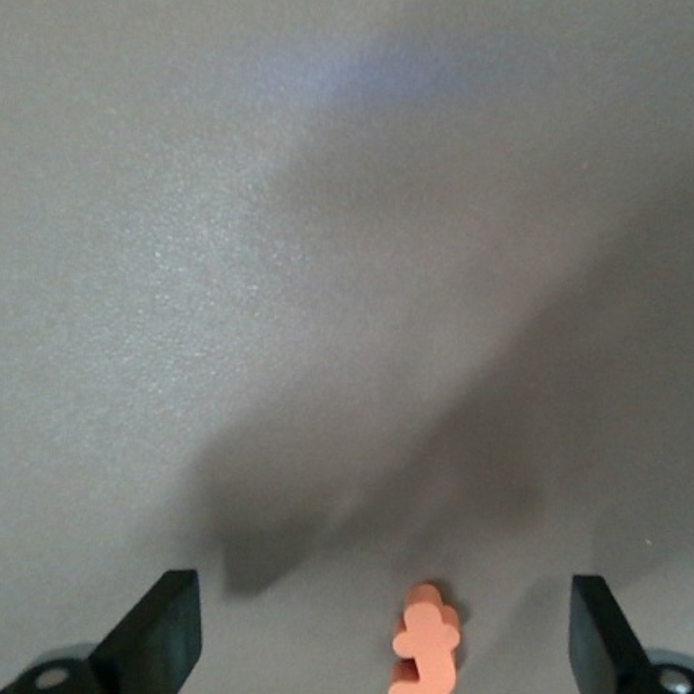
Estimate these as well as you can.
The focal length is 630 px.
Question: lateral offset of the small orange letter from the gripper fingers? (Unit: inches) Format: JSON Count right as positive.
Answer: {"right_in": 0.4}

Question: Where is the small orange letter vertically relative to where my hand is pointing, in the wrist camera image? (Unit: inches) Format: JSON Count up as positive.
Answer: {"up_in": -0.3}

